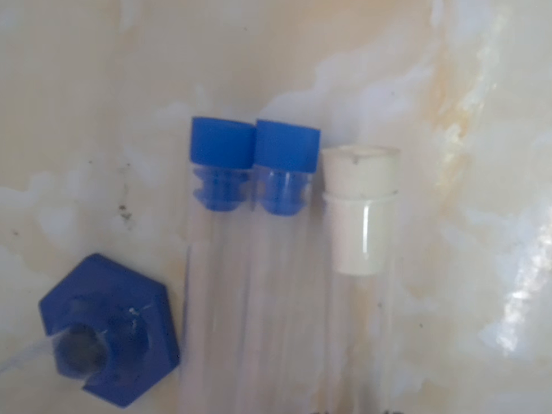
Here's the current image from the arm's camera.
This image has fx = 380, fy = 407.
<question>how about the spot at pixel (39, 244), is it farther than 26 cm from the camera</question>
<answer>Nope</answer>
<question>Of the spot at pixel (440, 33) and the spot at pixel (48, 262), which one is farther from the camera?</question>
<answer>The spot at pixel (48, 262)</answer>
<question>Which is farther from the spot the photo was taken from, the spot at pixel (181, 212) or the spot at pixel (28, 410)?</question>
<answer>The spot at pixel (28, 410)</answer>
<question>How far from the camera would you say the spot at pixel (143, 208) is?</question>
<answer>11.7 cm</answer>
